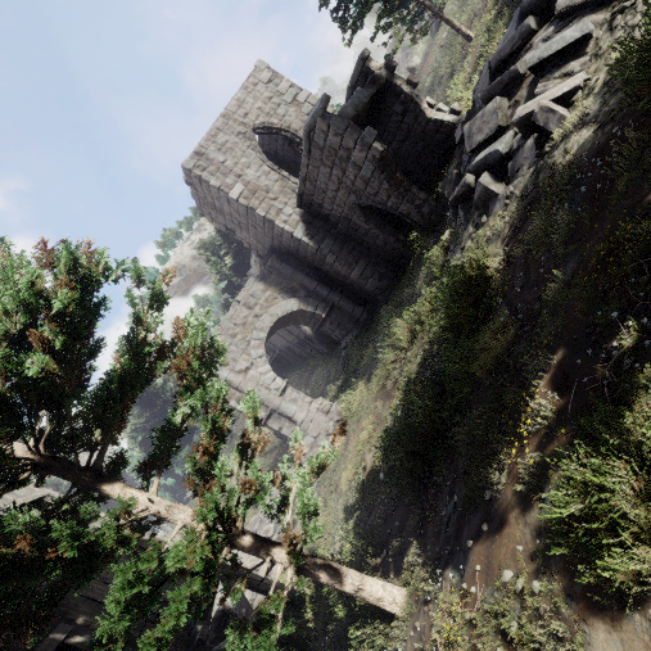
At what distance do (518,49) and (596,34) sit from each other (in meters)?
2.22

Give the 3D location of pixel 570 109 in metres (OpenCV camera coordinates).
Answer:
(4.04, -3.52, 6.61)

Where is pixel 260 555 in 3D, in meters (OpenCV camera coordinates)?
(-0.92, 3.30, 5.81)

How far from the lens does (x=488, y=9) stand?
17.0m

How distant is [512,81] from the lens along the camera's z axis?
27.5ft

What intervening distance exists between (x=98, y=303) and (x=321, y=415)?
1389cm

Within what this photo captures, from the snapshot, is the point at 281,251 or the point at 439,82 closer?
the point at 281,251

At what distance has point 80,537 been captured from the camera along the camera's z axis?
4519 mm

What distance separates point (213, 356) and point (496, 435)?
528 centimetres

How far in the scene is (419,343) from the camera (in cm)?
1072

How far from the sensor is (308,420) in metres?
17.6

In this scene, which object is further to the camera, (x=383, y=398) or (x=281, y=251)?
(x=281, y=251)

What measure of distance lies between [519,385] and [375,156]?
29.8ft

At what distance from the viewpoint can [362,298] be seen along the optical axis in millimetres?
19722

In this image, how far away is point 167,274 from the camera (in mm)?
6572

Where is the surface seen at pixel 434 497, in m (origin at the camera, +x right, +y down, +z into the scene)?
(1.87, 2.94, 6.72)

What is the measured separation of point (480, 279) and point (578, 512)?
5039mm

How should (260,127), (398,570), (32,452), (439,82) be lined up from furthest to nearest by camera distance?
(439,82) > (260,127) > (398,570) > (32,452)

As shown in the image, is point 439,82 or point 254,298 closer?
point 254,298

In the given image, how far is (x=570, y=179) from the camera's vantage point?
18.4 feet

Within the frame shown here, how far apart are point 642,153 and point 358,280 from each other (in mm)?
13678

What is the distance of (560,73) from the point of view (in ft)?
23.5

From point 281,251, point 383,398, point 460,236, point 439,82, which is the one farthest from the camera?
point 439,82
